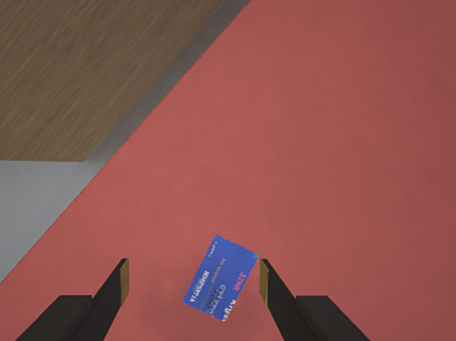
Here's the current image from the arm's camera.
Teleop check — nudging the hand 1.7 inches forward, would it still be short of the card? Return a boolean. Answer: True
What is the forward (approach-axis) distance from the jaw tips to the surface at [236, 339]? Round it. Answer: About 4 inches.
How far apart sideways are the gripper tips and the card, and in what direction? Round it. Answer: It's 1 inch right.
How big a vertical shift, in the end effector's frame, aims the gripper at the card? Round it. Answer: Just 2 inches down.
